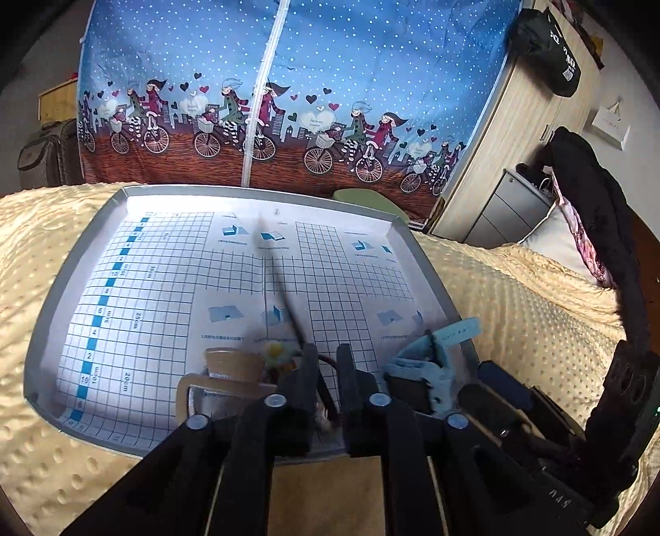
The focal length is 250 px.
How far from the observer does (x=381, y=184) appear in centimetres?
84.4

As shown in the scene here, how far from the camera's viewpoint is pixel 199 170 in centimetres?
71.7

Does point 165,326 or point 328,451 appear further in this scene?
point 165,326

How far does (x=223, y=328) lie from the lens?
17.7 cm

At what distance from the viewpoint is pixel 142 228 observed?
0.698 feet

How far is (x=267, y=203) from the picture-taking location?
10.62 inches

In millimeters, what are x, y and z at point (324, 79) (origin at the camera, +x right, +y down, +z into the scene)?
(-6, -588, 540)

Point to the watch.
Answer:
[425, 354]

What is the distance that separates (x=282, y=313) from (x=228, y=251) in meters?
0.085

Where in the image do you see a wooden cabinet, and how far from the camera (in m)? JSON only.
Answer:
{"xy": [516, 135], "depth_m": 0.723}

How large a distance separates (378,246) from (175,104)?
0.754 metres

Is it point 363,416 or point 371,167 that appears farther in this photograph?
point 371,167

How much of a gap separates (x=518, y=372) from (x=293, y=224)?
0.320 m

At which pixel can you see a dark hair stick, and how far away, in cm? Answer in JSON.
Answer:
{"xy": [288, 304], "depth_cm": 21.0}

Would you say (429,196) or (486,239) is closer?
(429,196)

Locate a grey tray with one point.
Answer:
(74,263)

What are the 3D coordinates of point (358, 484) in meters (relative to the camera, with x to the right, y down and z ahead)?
(0.022, 0.130, 0.130)

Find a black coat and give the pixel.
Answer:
[599,213]

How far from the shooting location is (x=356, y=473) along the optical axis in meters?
0.135

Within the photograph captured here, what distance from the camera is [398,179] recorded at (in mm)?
838

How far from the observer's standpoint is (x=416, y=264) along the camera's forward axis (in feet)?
0.918

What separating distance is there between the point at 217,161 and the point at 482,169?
1062 millimetres
